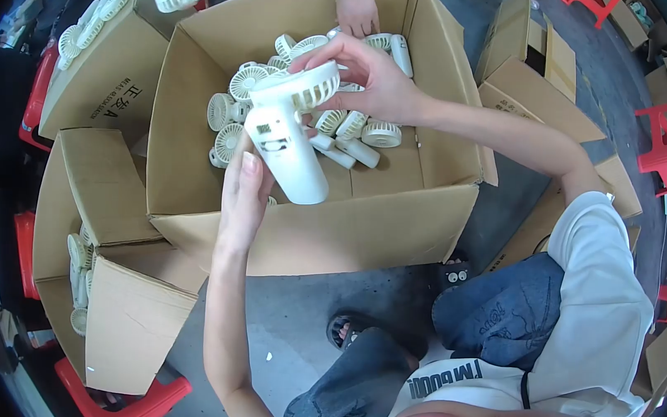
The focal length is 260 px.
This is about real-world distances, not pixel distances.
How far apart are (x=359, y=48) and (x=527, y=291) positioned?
0.954 feet

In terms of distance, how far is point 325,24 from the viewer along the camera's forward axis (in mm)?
500

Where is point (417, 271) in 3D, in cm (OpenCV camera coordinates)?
(20.9, 15.9, 59.8)

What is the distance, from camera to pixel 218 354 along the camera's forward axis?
0.262 metres

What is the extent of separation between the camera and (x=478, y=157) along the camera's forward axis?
0.948ft

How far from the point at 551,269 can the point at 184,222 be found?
1.606 feet

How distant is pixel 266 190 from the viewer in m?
0.277

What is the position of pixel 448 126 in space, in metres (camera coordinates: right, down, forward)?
(0.124, -0.089, 0.247)

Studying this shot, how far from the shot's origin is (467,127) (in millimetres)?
240

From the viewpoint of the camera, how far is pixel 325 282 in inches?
23.87

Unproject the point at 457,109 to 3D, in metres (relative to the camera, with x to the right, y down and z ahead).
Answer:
(0.133, -0.107, 0.238)

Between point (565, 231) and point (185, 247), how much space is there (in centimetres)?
56.1

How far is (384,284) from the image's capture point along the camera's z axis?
607 millimetres

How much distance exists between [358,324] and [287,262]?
0.276 m

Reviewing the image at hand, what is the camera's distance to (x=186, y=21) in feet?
1.252

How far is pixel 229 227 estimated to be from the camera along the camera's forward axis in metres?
0.228
